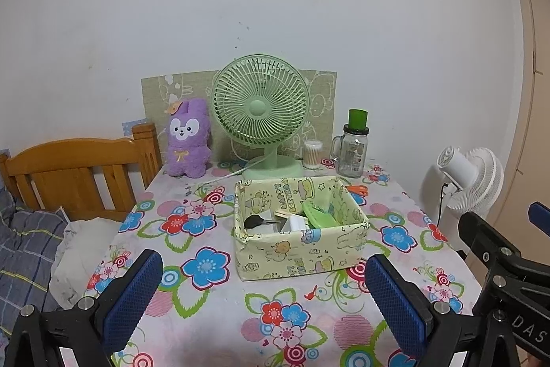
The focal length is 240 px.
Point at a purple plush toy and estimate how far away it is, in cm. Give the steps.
Location: (186, 139)
Edges: (167, 138), (209, 138)
Apparent size = 209 − 167 = 42 px
True size ≈ 11.9 cm
Distance = focal length × true size / apparent size = 240 × 11.9 / 42 = 68.0 cm
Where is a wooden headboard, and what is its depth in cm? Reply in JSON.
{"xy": [73, 171], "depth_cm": 72.4}
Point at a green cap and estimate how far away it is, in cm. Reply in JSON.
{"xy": [357, 118], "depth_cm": 59.2}
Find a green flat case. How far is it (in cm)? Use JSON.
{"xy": [319, 216], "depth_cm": 41.3}
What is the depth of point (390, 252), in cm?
40.0
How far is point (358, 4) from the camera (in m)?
0.549
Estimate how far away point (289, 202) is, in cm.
46.7
